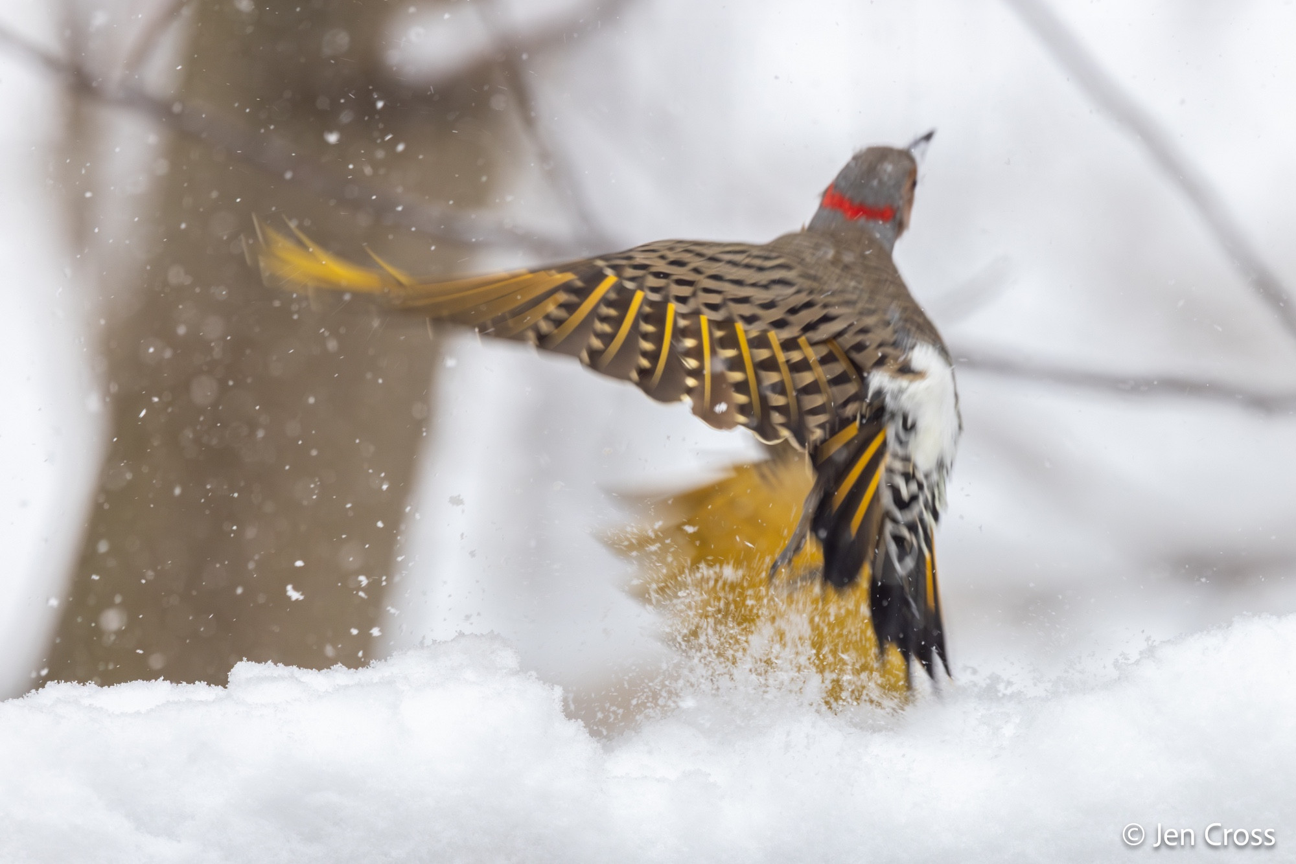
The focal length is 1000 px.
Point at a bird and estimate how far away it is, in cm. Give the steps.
Position in the image: (754, 363)
Edge pixels: (256, 223), (951, 451)
Size in the image = sqrt((951 - 256)^2 + (451 - 223)^2) = 731 px
Actual size ≈ 31.0 cm
Distance = focal length * actual size / size in the image = 1000 * 31.0 / 731 = 42.4 cm
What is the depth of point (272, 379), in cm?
49.3
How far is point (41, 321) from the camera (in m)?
0.596
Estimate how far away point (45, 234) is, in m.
0.598
